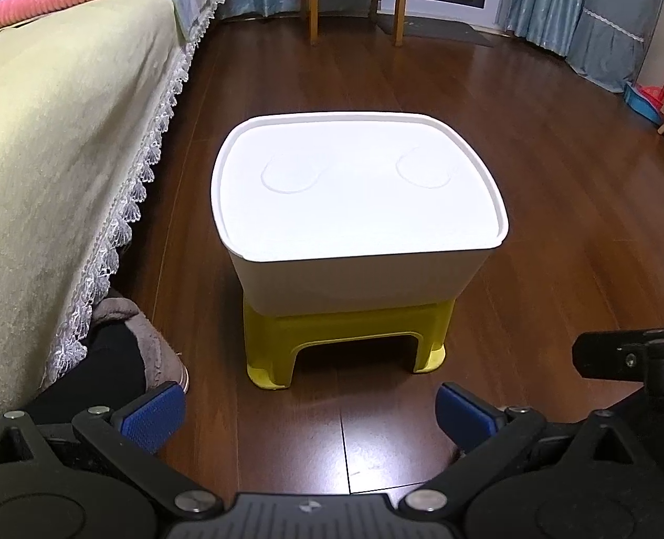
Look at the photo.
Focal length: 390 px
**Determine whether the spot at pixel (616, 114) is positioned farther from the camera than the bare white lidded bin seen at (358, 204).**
yes

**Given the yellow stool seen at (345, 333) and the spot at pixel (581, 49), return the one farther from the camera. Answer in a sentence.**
Out of the yellow stool seen at (345, 333) and the spot at pixel (581, 49), the one further from the camera is the spot at pixel (581, 49).

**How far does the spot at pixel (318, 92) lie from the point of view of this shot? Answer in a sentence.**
In this image, the depth of the spot at pixel (318, 92) is roughly 1.07 m.

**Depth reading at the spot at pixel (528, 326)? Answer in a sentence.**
Along the camera's viewing axis, the spot at pixel (528, 326) is 0.60 m out.

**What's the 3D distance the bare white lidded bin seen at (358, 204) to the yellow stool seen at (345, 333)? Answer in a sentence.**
The distance from the bare white lidded bin seen at (358, 204) to the yellow stool seen at (345, 333) is 0.15 m.

